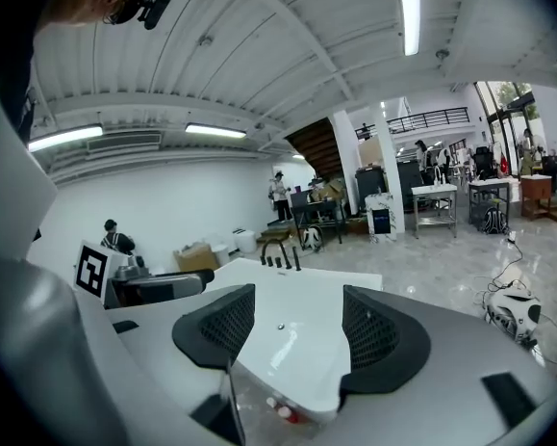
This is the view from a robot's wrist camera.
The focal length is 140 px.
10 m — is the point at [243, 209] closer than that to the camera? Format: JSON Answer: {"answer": true}
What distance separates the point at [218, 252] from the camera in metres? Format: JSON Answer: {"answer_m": 2.95}
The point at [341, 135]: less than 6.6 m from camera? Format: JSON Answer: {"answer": true}
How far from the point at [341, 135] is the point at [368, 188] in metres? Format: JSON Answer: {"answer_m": 1.38}
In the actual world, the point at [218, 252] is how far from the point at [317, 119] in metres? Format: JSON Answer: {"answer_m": 3.58}
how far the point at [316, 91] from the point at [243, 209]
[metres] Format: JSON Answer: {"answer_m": 3.36}
